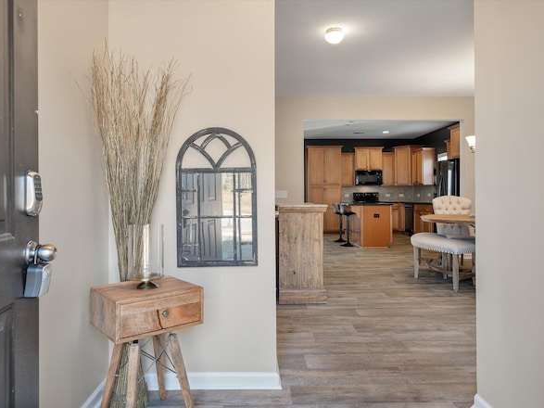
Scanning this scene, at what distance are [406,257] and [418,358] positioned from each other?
4094 mm

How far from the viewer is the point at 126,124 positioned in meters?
1.82

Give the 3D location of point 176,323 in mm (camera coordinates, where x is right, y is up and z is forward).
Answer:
(-443, -553, 1608)

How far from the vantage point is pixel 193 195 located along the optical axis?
6.80 ft

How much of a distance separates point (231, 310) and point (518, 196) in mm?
1593

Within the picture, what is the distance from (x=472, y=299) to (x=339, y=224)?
16.7ft

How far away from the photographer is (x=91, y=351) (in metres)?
1.85

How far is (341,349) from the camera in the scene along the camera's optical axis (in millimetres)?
2624

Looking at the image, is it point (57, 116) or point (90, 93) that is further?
point (90, 93)

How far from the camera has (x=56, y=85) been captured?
1.53 m

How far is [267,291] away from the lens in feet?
6.90

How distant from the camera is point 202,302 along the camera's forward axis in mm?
1694

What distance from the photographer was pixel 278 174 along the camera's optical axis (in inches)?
218

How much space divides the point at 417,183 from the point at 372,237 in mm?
2764

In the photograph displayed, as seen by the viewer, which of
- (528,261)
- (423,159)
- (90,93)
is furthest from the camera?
(423,159)

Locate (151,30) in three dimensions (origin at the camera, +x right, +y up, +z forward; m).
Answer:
(-0.71, 1.03, 2.05)

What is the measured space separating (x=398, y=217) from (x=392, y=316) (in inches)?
284

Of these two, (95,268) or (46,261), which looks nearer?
(46,261)

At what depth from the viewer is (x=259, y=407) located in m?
1.89

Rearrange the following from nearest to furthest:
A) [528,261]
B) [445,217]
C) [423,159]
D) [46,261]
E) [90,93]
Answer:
[46,261]
[528,261]
[90,93]
[445,217]
[423,159]

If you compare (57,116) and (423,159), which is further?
(423,159)

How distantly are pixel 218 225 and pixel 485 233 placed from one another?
4.73 feet

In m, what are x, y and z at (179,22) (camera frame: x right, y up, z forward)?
(-0.55, 1.08, 2.06)
